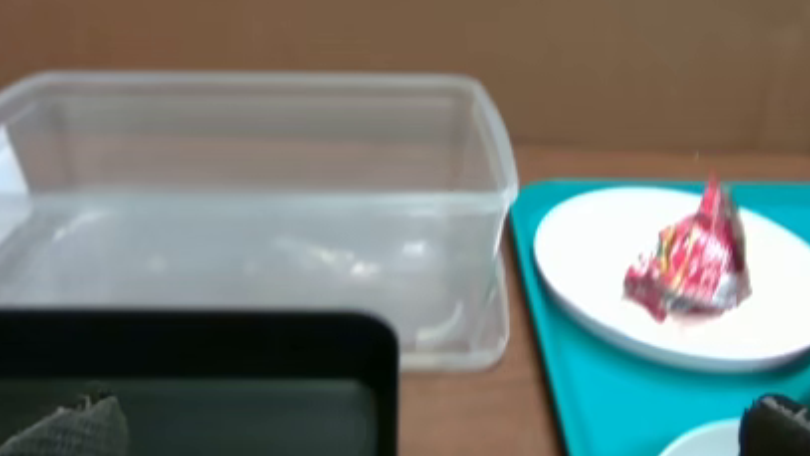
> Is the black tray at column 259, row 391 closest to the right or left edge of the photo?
Left
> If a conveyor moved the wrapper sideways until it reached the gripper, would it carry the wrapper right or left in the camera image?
Left
